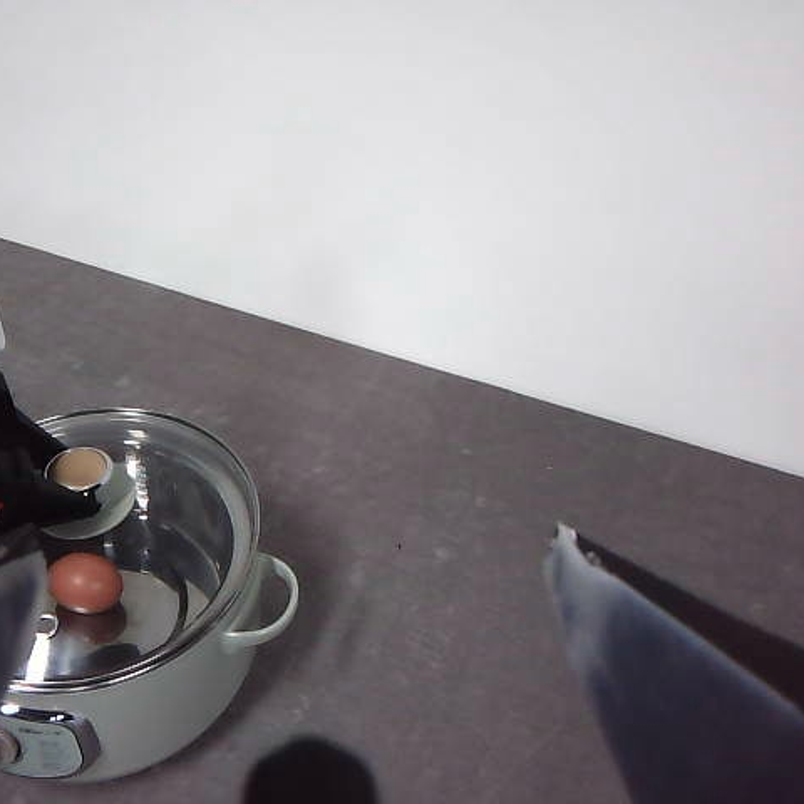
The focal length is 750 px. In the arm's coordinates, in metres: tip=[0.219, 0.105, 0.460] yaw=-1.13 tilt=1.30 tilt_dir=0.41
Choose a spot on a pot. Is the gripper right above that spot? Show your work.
Pot: at (168, 704)
Spot straight below the gripper: below the image
Gap right in the image ≈ -0.043 m
Gap up in the image ≈ 0.178 m
Image right, in the arm's axes = (cos(yaw), sin(yaw)) = (cos(-1.13), sin(-1.13)) = (0.427, -0.904)
Image up, in the arm's axes = (-sin(yaw), cos(yaw)) = (0.904, 0.427)
Move = gap right × image right + gap up × image up = -0.043 × (0.427, -0.904) + 0.178 × (0.904, 0.427) = (0.143, 0.115) m
New position = tip + move = (0.219, 0.105) + (0.143, 0.115) = (0.362, 0.220) m
Length of the move = √(0.143² + 0.115²) = 0.184 m
Lined up (within 0.02 m)? 0.184 ≥ 0.02, so no
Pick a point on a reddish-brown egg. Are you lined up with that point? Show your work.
Reddish-brown egg: at (86, 582)
Spot straight below the gripper: below the image
Gap right in the image ≈ -0.113 m
Gap up in the image ≈ 0.264 m
Image right, in the arm's axes = (cos(yaw), sin(yaw)) = (cos(-1.13), sin(-1.13)) = (0.427, -0.904)
Image up, in the arm's axes = (-sin(yaw), cos(yaw)) = (0.904, 0.427)
Move = gap right × image right + gap up × image up = -0.113 × (0.427, -0.904) + 0.264 × (0.904, 0.427) = (0.190, 0.215) m
New position = tip + move = (0.219, 0.105) + (0.190, 0.215) = (0.409, 0.320) m
Length of the move = √(0.190² + 0.215²) = 0.287 m
Lined up (within 0.02 m)? 0.287 ≥ 0.02, so no
